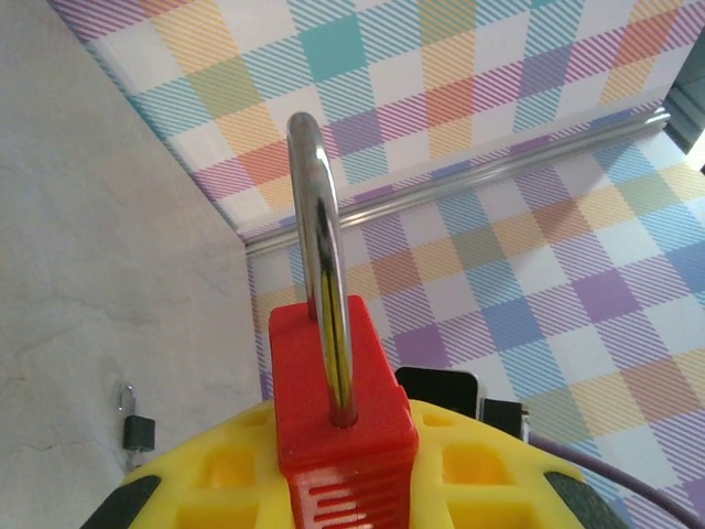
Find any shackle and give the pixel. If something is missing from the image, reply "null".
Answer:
<317, 231>
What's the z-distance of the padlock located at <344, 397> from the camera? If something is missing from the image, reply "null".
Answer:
Approx. 7.1 cm
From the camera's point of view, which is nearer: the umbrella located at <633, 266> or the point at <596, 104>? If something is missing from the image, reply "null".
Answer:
null
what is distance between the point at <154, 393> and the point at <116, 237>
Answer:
Approx. 17.6 cm
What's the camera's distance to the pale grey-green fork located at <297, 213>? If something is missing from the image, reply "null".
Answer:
null
